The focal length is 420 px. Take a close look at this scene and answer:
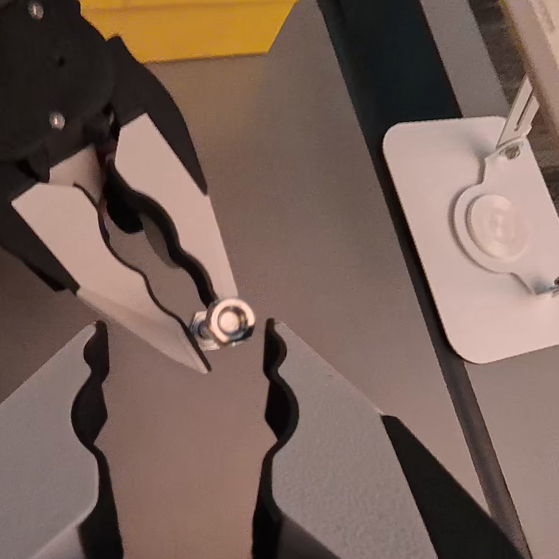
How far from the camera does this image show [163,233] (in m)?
0.186

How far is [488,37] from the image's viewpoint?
1890 mm

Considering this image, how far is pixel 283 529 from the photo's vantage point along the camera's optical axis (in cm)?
6.5

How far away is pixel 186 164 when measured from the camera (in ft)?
0.604

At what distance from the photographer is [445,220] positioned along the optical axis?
17.00 inches

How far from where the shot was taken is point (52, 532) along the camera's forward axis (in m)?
0.055

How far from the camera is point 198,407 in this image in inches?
11.05

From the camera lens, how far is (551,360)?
0.426 metres

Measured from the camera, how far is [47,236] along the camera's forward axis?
15.3 centimetres

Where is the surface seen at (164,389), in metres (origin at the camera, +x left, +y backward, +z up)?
(0.083, -0.276, -0.078)
